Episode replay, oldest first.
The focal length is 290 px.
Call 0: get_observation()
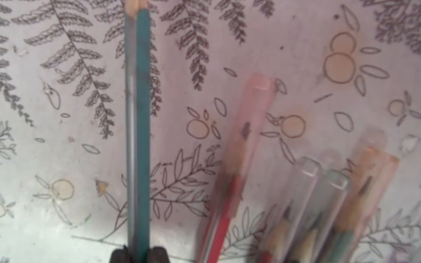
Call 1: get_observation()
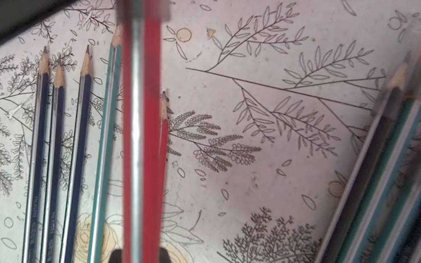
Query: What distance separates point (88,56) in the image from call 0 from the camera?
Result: Roughly 0.09 m
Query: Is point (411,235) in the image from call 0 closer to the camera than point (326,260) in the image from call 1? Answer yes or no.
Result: Yes
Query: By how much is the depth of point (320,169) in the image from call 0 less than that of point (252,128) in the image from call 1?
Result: 0.04 m
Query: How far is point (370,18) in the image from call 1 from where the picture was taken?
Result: Roughly 0.17 m
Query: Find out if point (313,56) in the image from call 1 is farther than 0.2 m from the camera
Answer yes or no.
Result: No
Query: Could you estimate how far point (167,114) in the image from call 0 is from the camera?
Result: Roughly 0.11 m
